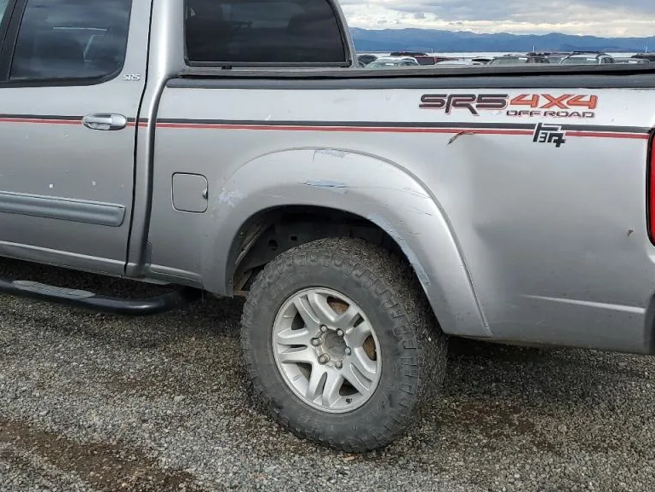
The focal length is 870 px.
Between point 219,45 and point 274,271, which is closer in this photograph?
point 274,271

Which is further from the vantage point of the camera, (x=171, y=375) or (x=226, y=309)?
(x=226, y=309)

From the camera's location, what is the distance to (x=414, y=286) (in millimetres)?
3240

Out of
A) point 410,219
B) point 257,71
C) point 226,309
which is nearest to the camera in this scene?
point 410,219

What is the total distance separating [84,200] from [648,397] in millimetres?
2684

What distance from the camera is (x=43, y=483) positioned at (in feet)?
10.2

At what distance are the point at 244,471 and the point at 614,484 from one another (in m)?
1.35

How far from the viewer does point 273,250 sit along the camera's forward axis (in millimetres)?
3711

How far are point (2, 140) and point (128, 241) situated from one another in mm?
883

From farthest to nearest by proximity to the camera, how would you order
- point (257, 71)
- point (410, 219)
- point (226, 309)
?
1. point (226, 309)
2. point (257, 71)
3. point (410, 219)

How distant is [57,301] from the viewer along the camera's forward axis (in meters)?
3.99

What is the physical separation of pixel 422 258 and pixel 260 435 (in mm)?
1055

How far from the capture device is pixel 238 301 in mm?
5207

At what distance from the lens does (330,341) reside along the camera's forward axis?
3.40 metres

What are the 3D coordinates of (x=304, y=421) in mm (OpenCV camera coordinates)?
(-92, 682, 3424)

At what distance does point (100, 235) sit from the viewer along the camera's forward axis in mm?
3870

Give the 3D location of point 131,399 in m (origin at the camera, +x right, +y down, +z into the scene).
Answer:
(-0.87, 0.68, 3.83)

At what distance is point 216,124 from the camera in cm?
346

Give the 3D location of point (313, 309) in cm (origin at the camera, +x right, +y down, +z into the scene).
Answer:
(-6, 24, 336)

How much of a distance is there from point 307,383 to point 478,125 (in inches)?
48.9

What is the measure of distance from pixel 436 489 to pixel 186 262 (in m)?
1.37

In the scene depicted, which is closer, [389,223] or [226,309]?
[389,223]

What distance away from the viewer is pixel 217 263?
3559 millimetres
